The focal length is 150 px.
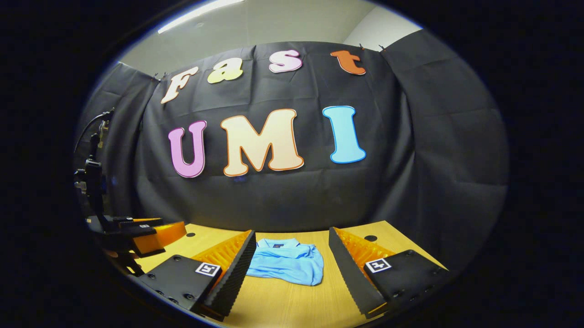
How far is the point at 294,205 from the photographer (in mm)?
611

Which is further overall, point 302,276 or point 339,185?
point 339,185

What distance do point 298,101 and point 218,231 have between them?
0.820 m

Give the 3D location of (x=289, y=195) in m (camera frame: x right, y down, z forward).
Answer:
(-0.013, 0.136, 0.609)

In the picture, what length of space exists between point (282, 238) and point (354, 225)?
0.356 m

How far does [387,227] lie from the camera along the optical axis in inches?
19.52

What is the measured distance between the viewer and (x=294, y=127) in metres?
0.617

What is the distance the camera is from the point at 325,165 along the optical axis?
603mm

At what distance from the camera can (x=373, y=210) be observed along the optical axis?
62.3cm

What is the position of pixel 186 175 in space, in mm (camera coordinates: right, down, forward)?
(-511, 44, 568)

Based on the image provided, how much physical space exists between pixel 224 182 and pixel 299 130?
0.421 meters

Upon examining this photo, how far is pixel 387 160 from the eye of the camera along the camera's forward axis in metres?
0.611

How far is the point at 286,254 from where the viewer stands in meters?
0.424

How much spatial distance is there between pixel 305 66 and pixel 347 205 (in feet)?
2.871

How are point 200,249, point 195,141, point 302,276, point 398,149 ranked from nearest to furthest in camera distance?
1. point 302,276
2. point 200,249
3. point 195,141
4. point 398,149

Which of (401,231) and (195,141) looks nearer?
(195,141)

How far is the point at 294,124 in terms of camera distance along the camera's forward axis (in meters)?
0.618

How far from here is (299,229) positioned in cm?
61.8

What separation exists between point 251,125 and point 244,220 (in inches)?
19.68

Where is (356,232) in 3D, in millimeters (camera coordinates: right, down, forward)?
(278, 316, 528)

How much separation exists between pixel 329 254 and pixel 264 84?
35.93 inches

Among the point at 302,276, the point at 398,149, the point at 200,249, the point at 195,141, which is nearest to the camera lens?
the point at 302,276

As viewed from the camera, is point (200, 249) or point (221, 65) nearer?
point (200, 249)
